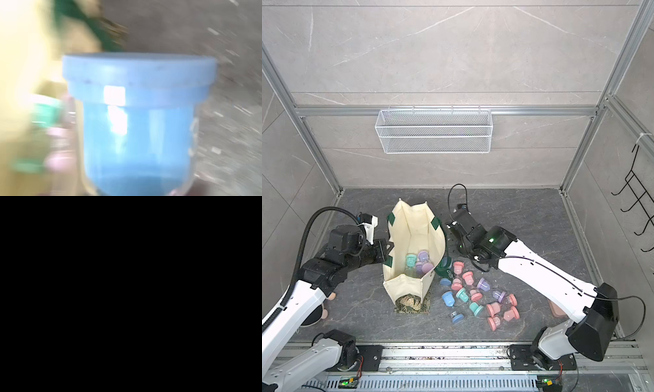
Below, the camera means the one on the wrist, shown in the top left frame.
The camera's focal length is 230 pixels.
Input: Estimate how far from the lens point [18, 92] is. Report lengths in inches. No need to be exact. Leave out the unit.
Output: 11
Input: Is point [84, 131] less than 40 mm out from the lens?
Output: No
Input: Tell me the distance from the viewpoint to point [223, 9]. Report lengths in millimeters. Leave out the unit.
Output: 348
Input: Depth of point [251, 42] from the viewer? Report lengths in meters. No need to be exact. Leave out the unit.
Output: 0.33
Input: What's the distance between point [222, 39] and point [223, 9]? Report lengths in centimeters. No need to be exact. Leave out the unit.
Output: 5
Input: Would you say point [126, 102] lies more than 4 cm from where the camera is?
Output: Yes
